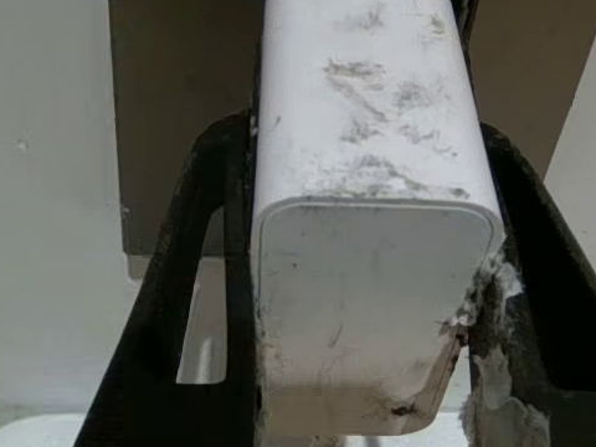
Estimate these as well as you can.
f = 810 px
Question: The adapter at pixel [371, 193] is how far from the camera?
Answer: 0.076 metres

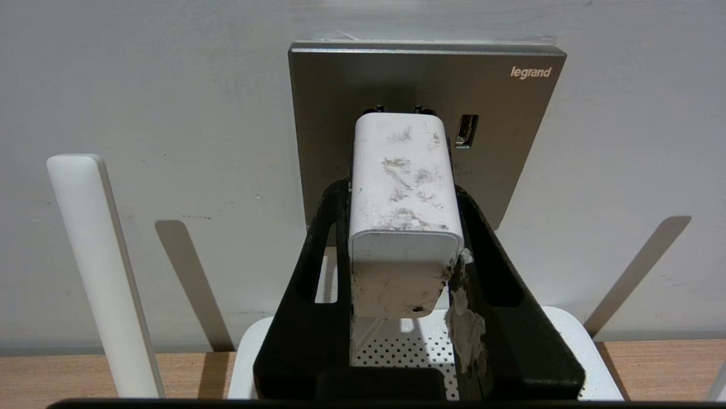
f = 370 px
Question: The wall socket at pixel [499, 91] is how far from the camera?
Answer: 0.123 metres

